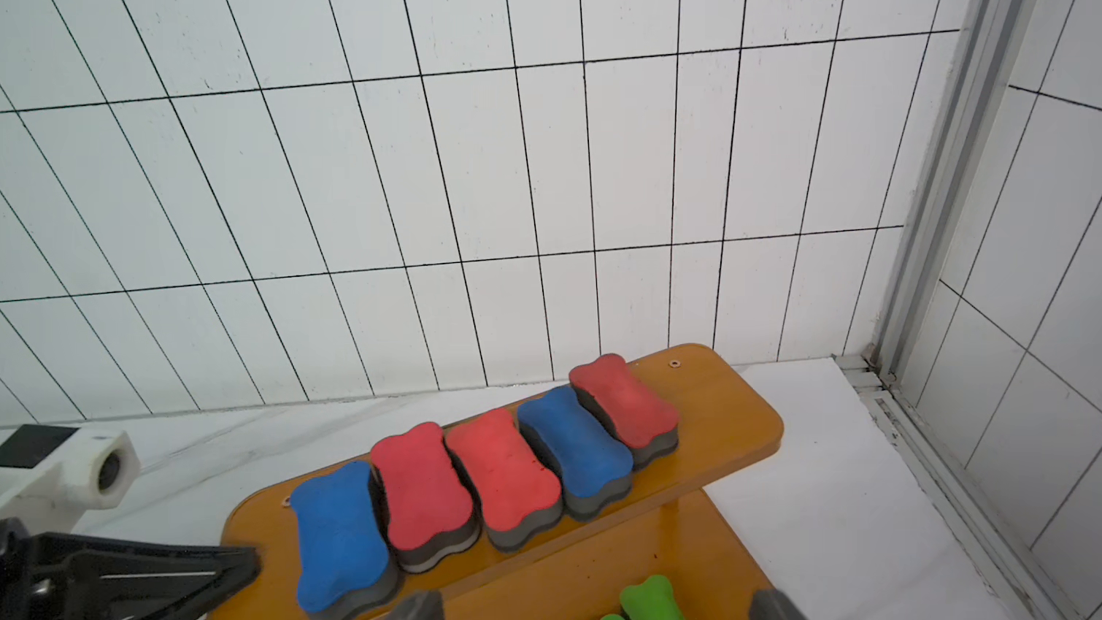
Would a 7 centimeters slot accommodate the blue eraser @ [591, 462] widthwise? yes
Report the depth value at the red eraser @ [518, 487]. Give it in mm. 230 millimeters
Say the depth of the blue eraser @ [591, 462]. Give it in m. 0.24 meters
